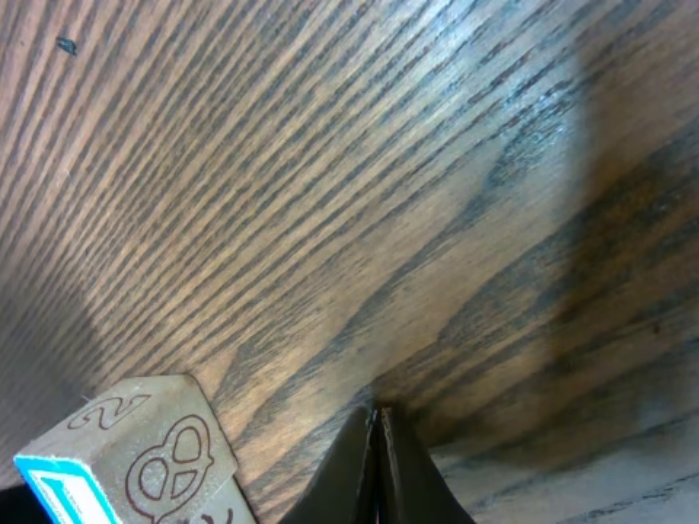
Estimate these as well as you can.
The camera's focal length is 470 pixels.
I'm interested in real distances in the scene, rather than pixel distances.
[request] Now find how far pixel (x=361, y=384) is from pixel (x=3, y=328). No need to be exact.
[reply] 13 centimetres
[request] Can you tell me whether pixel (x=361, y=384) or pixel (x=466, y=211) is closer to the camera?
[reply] Pixel (x=466, y=211)
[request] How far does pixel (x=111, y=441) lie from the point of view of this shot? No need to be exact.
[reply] 10 centimetres
